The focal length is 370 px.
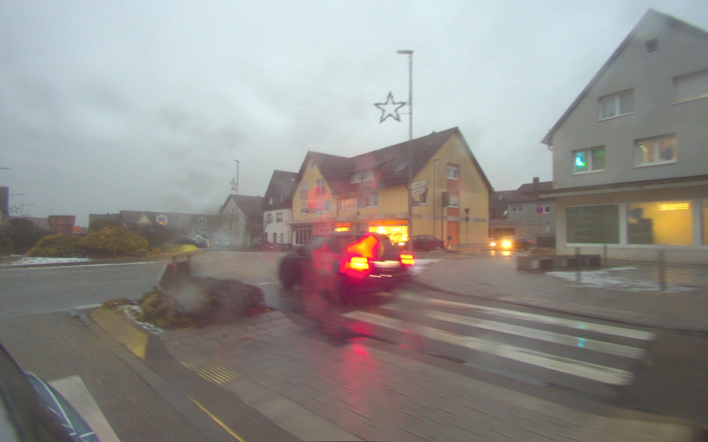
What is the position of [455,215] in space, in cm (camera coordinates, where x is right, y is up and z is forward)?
(1080, 41, 3709)

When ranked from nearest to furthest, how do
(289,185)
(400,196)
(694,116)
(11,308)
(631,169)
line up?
(11,308)
(694,116)
(631,169)
(400,196)
(289,185)

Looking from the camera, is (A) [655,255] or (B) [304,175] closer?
(A) [655,255]

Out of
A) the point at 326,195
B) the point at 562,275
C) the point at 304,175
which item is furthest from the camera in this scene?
the point at 304,175

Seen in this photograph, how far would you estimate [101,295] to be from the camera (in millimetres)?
8116

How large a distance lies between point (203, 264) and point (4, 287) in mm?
6751

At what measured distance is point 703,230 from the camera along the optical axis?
17.1 metres

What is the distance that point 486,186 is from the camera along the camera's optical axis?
40.4m

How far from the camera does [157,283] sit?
33.3 ft

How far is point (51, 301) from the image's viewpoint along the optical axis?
7.56 metres

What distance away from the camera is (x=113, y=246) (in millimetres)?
14928

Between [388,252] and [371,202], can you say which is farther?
[371,202]

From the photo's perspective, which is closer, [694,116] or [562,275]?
[562,275]

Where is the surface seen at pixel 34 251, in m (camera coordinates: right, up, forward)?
(-12.37, -1.21, 14.49)

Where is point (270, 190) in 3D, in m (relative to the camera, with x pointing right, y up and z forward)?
(-12.84, 4.76, 60.92)

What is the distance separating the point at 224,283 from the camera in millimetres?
10140

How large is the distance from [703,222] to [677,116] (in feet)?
16.6

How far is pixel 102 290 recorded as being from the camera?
29.7 ft

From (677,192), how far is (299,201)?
1575 inches

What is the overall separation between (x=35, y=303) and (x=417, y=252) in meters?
7.60

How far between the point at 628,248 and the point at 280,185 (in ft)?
155

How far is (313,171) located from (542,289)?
41.1 metres

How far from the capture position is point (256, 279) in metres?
11.1
